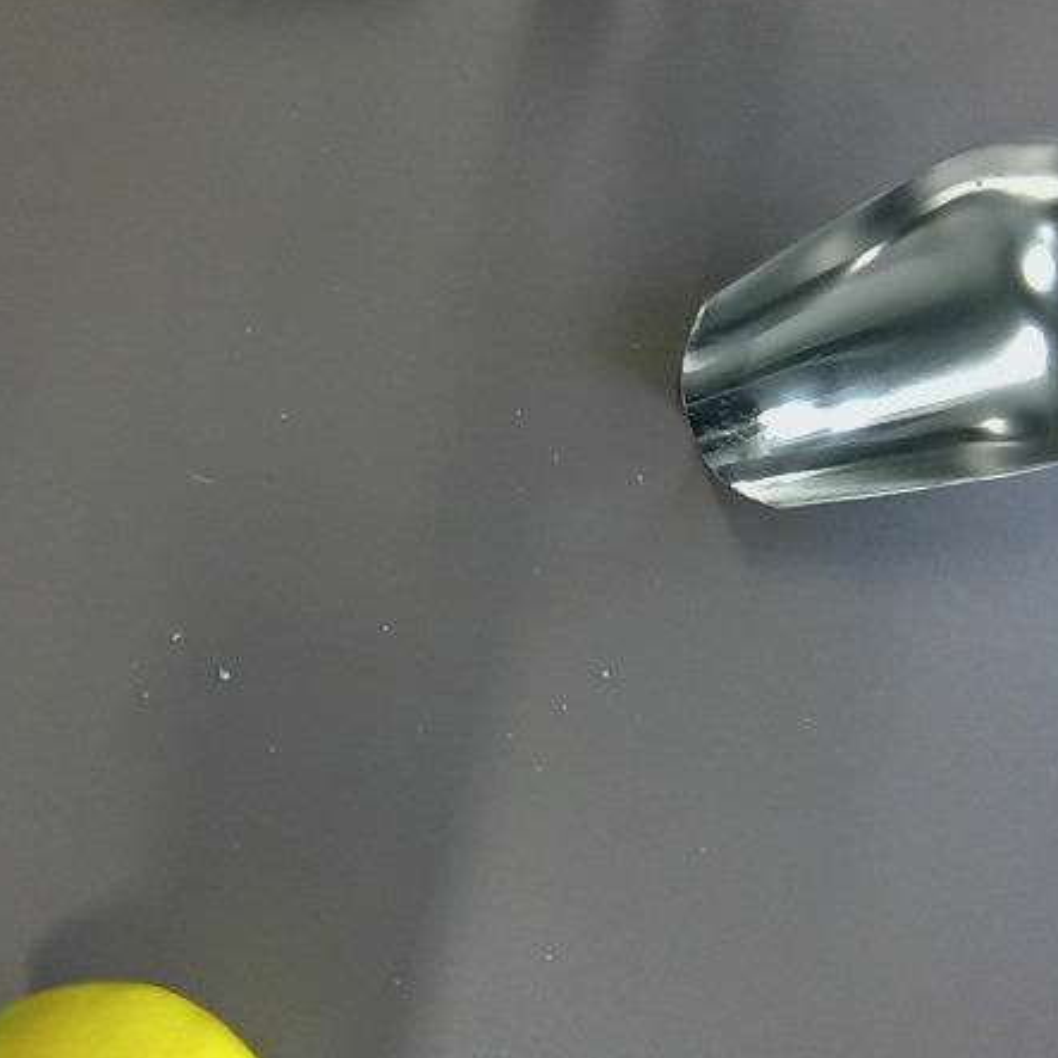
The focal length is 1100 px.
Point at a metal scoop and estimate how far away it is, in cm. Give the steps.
Position in the image: (949, 323)
Edges: (994, 147), (1046, 467)
Span in pixels = sqrt((1046 - 994)**2 + (467 - 147)**2) = 324 px
Real span ~ 9.5 cm
Depth = focal length * real span / span in pixels = 1100 * 9.5 / 324 = 32.3 cm
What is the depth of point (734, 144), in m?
0.36
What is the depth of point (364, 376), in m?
0.35
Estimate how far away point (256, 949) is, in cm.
33.3
